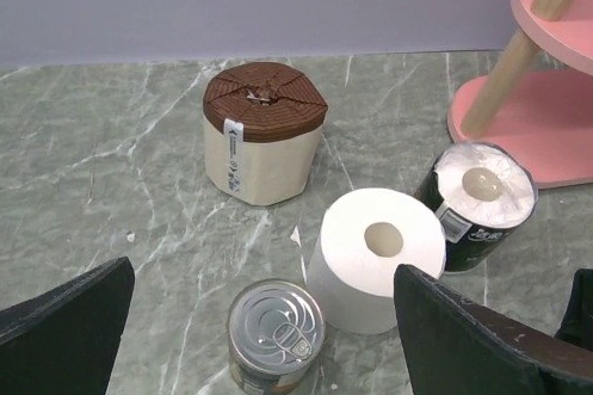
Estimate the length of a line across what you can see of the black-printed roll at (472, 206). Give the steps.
Real span ≈ 9.3 cm
Endpoints: (434, 164), (503, 239)
Apparent span = √((503 − 434)² + (239 − 164)²) = 102 px
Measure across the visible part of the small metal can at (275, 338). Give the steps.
Real span ≈ 7.0 cm
Endpoints: (228, 338), (322, 338)
Apparent span = 322 − 228 = 94 px
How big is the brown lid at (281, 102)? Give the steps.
Real span ≈ 12.1 cm
Endpoints: (203, 102), (325, 102)
Apparent span = 325 − 203 = 122 px
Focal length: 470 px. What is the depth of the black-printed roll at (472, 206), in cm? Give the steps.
Distance from the camera = focal length × real span ÷ apparent span = 470 × 9.3 ÷ 102 = 42.9 cm
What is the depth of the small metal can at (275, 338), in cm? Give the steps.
Distance from the camera = focal length × real span ÷ apparent span = 470 × 7.0 ÷ 94 = 35.0 cm
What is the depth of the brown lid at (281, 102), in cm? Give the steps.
Distance from the camera = focal length × real span ÷ apparent span = 470 × 12.1 ÷ 122 = 46.6 cm
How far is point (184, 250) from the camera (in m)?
0.49
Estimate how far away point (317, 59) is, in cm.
66.2
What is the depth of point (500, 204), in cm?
43.0
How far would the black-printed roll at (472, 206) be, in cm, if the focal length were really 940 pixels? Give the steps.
Distance from the camera = focal length × real span ÷ apparent span = 940 × 9.3 ÷ 102 = 85.7 cm
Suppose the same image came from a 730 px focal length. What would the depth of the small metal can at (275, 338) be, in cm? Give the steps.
Distance from the camera = focal length × real span ÷ apparent span = 730 × 7.0 ÷ 94 = 54.4 cm
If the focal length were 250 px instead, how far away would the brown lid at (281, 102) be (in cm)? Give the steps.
Distance from the camera = focal length × real span ÷ apparent span = 250 × 12.1 ÷ 122 = 24.8 cm
